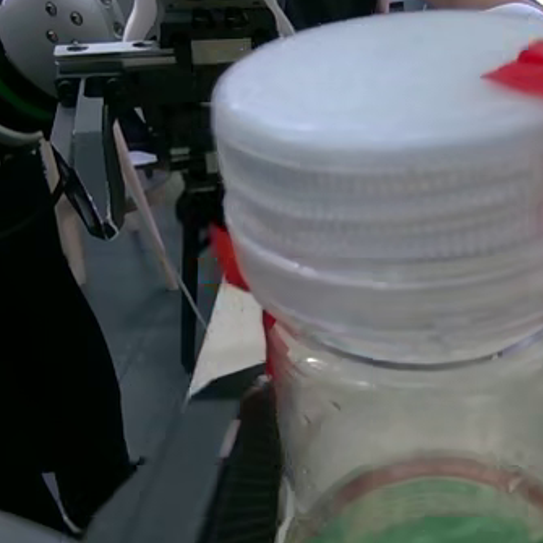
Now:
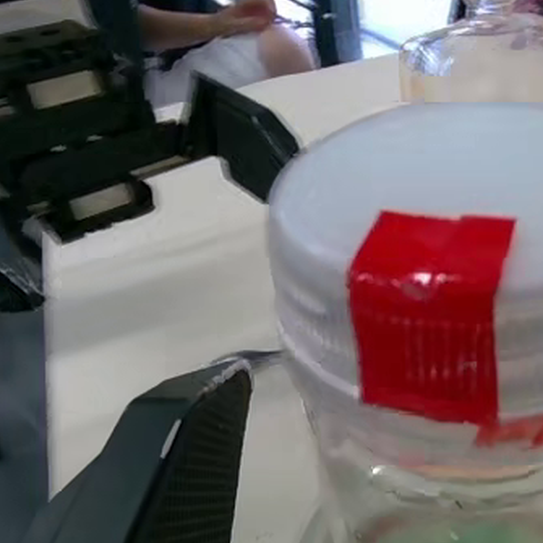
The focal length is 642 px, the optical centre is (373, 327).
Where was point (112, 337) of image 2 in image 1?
hidden
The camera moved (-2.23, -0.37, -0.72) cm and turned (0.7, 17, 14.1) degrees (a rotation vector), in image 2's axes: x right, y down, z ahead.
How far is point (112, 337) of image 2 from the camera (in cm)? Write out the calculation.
In image 1: hidden, so can't triangulate
Depth ≈ 35.0 cm
